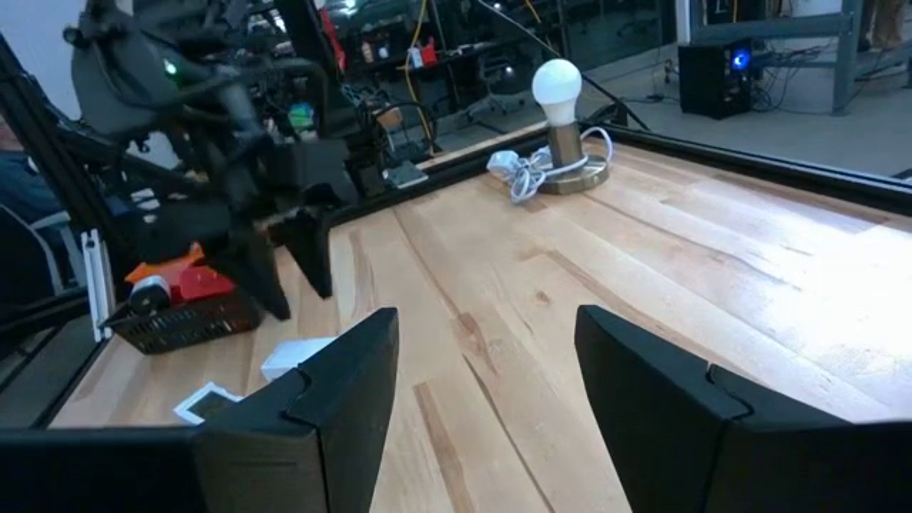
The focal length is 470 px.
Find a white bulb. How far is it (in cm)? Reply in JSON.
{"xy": [559, 79], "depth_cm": 57.2}
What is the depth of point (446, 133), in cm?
414.3
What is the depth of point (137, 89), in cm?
28.4
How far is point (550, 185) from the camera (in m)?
0.589
